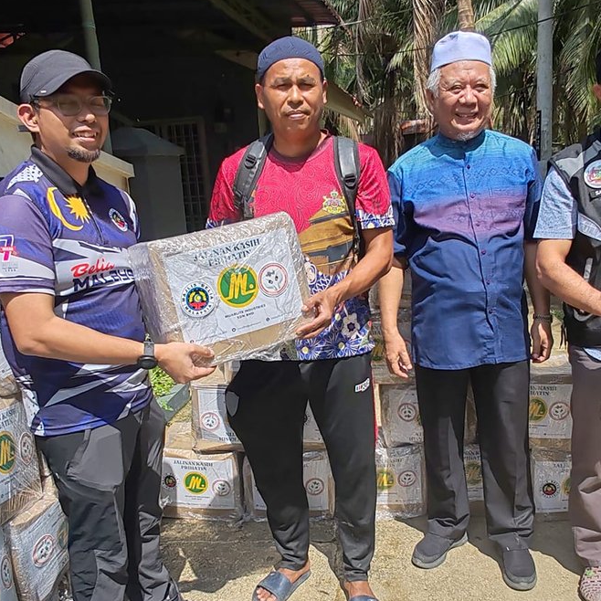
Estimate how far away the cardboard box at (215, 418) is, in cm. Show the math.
Edge pixels: (211, 384), (218, 452)
Actual size ≈ 34.1 cm
Apparent size = √((218 − 211)² + (452 − 384)²) = 68 px
Focal length ≈ 710 px
Depth = focal length × actual size ÷ apparent size = 710 × 34.1 ÷ 68 = 356.0 cm
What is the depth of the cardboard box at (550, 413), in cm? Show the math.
Edge pixels: (550, 381), (550, 440)
Actual size ≈ 28.4 cm
Apparent size = 440 − 381 = 59 px
Depth = focal length × actual size ÷ apparent size = 710 × 28.4 ÷ 59 = 341.8 cm
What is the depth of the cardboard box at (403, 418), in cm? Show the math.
Edge pixels: (397, 383), (403, 445)
Actual size ≈ 31.2 cm
Apparent size = √((403 − 397)² + (445 − 383)²) = 62 px
Depth = focal length × actual size ÷ apparent size = 710 × 31.2 ÷ 62 = 357.3 cm
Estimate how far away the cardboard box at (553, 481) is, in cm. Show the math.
Edge pixels: (549, 445), (554, 513)
Actual size ≈ 34.2 cm
Apparent size = √((554 − 549)² + (513 − 445)²) = 68 px
Depth = focal length × actual size ÷ apparent size = 710 × 34.2 ÷ 68 = 357.1 cm
